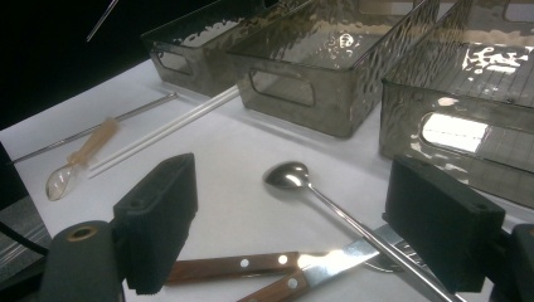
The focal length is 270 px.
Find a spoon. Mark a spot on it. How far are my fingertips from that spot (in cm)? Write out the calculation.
Where the fingertips would meet: pixel (288, 167), depth: about 11.2 cm
Spoon: pixel (59, 181), depth: about 31.5 cm
Ahead = object depth - fingertip depth = 31.5 - 11.2 = 20.3 cm
Right of the fingertips: about -24.9 cm
Down from the fingertips: about 2.9 cm
Total distance = sqrt(ahead^2 + right^2 + down^2) = sqrt(20.3^2 + (-24.9)^2 + 2.9^2) = 32.3 cm
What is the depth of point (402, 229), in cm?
9.0
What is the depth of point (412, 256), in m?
0.178
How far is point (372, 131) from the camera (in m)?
0.277
